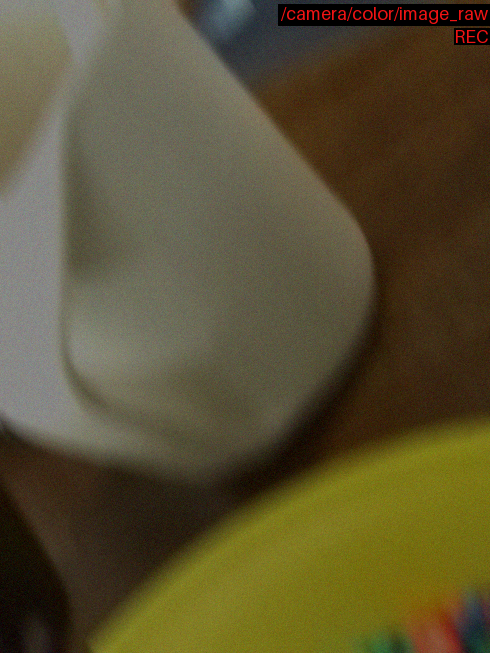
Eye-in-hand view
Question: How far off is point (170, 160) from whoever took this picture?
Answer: Roughly 26.9 cm.

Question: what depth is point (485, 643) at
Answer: Roughly 18.6 cm.

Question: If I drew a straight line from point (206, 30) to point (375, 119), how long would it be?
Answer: Roughly 177.6 cm.

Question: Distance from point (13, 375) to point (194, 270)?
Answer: Roughly 4.9 cm.

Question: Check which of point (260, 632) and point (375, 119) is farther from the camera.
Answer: Point (375, 119).

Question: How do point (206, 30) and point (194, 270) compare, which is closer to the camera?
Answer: Point (194, 270).

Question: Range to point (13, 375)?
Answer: Roughly 25.4 cm.

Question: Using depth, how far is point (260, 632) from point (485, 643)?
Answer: Roughly 4.0 cm.

